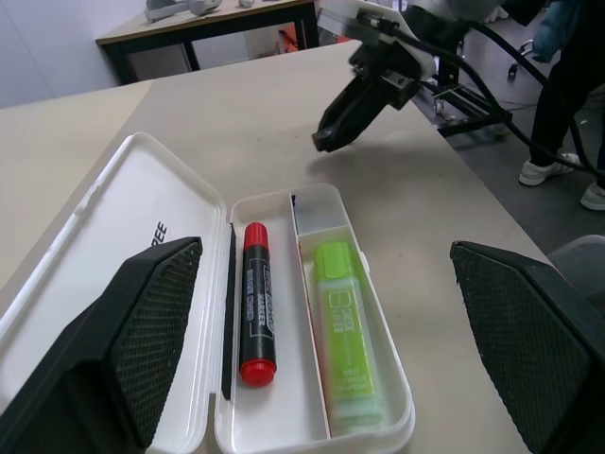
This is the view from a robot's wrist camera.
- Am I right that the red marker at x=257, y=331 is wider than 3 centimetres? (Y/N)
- N
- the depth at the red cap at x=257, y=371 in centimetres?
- about 18 centimetres
